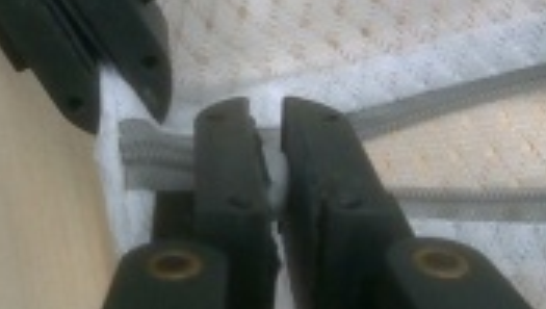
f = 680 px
> Quick one: depth of the point at [301, 54]?
approximately 14.4cm
> distance camera the point at [335, 266]
approximately 7.4cm
> Check whether the point at [360, 120] lies at a greater depth than the point at [160, 70]. (Y/N)
Y
